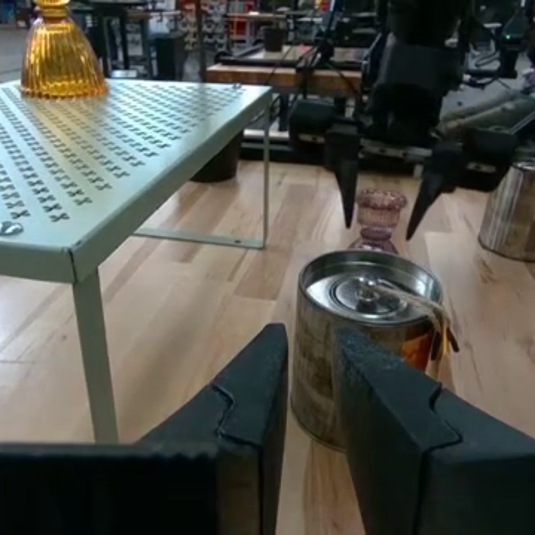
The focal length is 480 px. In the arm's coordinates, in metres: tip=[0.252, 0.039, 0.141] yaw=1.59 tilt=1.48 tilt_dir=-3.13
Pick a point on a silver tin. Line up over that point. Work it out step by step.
Silver tin: pixel (341, 303)
Going straight down, the gripper lands: below the image
Gap right in the image ≈ 0.029 m
Gap up in the image ≈ 0.127 m
Image right, in the arm's axes = (cos(yaw), sin(yaw)) = (cos(1.59), sin(1.59)) = (-0.019, 1.000)
Image up, in the arm's axes = (-sin(yaw), cos(yaw)) = (-1.000, -0.019)
Move = gap right × image right + gap up × image up = 0.029 × (-0.019, 1.000) + 0.127 × (-1.000, -0.019) = (-0.128, 0.027) m
New position = tip + move = (0.252, 0.039) + (-0.128, 0.027) = (0.124, 0.066) m
Length of the move = √((-0.128)² + 0.027²) = 0.131 m
Already lined up (within 0.02 m)? 0.131 ≥ 0.02, so no
